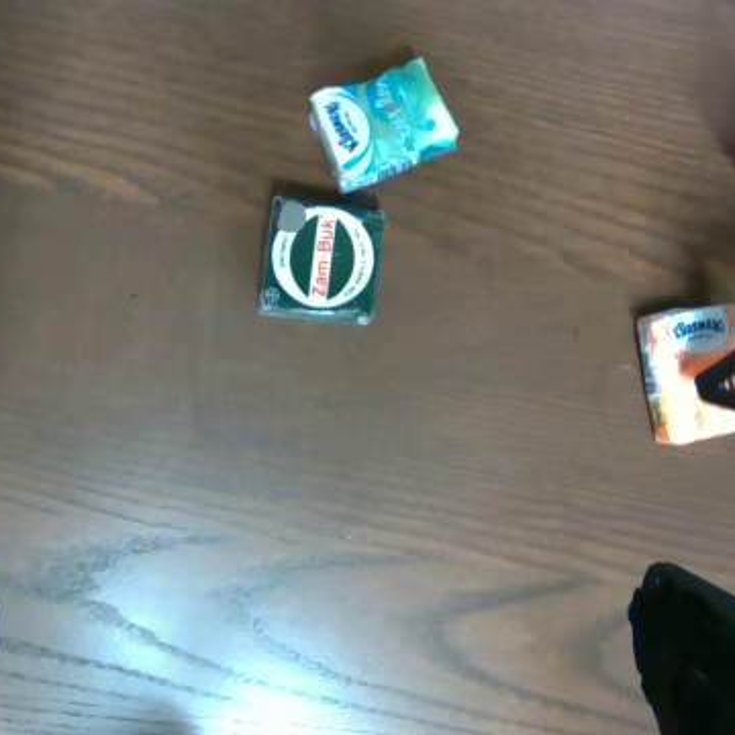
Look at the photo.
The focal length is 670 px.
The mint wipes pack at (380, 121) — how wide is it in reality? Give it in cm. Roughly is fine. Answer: About 7 cm.
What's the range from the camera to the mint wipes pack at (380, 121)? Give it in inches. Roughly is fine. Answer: Depth: 14 in.
